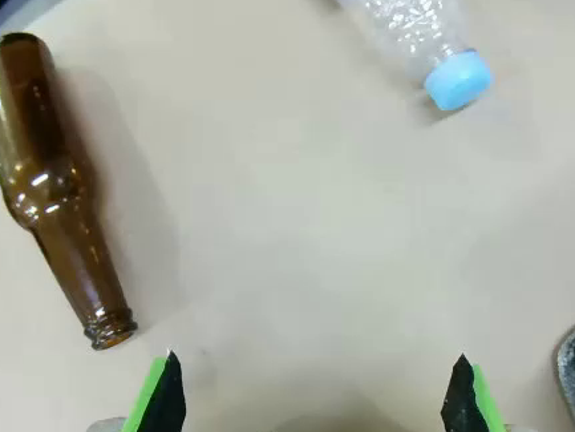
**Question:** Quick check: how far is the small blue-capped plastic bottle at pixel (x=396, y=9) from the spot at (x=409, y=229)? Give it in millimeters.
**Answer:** Close to 112 millimeters.

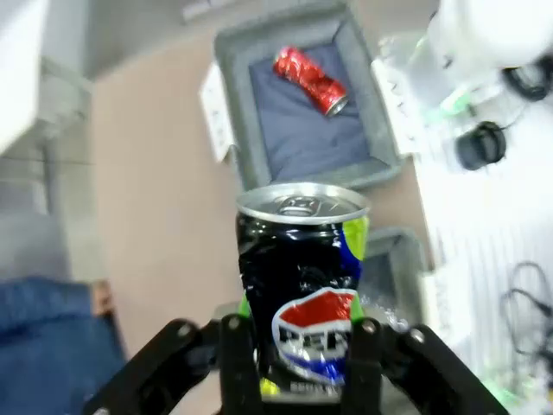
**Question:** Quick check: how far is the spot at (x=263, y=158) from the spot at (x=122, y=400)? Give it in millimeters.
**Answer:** Close to 450 millimeters.

